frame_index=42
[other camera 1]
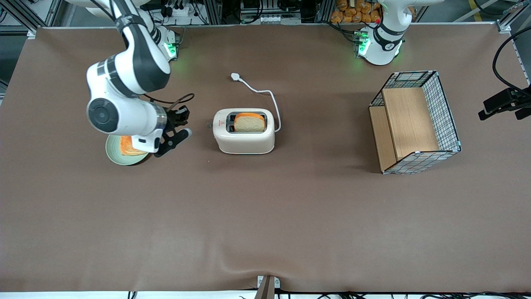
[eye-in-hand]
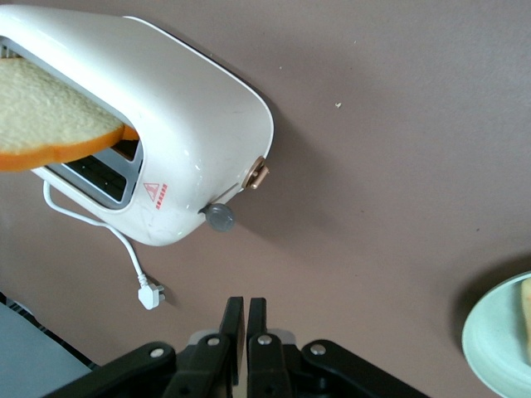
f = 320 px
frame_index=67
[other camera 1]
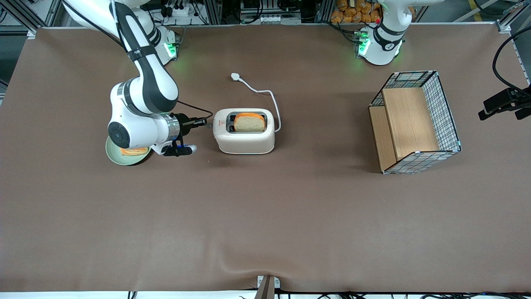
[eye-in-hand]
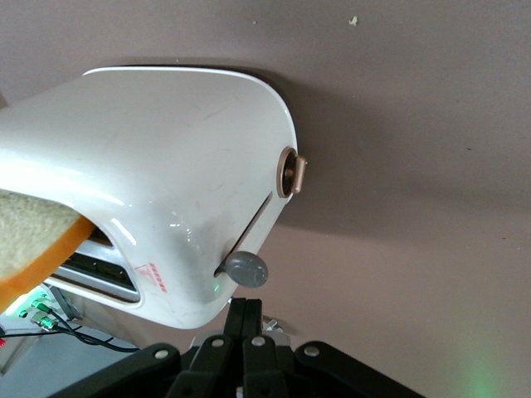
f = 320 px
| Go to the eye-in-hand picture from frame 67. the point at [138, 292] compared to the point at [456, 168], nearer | The point at [138, 292] |
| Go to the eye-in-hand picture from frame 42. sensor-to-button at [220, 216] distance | 9.9 inches |
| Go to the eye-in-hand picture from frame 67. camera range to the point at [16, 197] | 8.1 inches |
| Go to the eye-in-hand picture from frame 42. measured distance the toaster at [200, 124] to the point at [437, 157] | 9.2 inches |
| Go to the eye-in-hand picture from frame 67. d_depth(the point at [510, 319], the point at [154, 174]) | 5.9 inches |
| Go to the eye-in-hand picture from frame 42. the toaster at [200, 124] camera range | 9.1 inches |
